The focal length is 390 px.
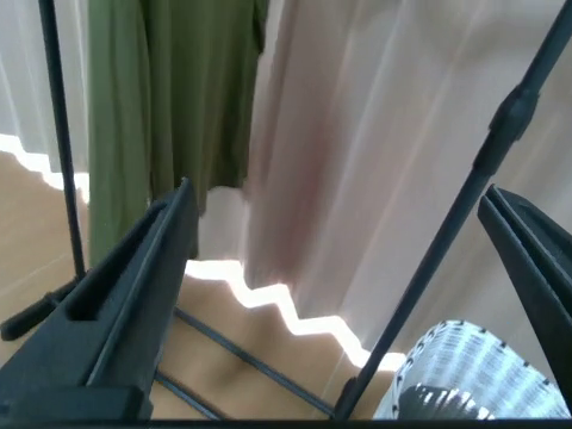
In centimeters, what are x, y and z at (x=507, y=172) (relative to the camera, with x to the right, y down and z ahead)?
(39.1, -7.5, 65.7)

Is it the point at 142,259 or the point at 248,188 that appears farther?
the point at 248,188

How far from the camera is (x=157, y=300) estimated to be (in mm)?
109

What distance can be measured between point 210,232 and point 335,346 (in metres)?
0.43

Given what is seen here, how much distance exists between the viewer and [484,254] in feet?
2.49

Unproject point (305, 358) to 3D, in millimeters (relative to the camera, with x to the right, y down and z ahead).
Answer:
(49, 346, 933)

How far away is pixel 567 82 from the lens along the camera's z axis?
0.55m

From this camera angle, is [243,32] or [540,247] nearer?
[540,247]

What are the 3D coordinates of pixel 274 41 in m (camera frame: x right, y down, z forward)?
(-0.019, -0.302, 0.677)

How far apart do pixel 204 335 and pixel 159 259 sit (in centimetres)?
88.0

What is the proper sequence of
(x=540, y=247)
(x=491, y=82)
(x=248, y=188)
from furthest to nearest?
(x=248, y=188) → (x=491, y=82) → (x=540, y=247)

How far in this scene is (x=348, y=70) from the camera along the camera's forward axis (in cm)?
65.5

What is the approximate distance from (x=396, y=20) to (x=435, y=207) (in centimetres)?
35.0

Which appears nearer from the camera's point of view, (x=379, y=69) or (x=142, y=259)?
(x=142, y=259)

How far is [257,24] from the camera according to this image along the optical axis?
0.67 metres

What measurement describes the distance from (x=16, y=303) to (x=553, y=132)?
117.2 centimetres

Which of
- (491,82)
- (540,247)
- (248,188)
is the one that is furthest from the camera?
(248,188)

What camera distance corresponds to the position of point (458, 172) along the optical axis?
2.261ft

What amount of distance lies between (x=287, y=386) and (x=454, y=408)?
0.39m

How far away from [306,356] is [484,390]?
1.485ft

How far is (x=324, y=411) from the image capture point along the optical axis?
85.5 centimetres

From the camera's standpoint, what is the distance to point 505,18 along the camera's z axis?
0.53m

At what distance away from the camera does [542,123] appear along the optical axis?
1.951 feet
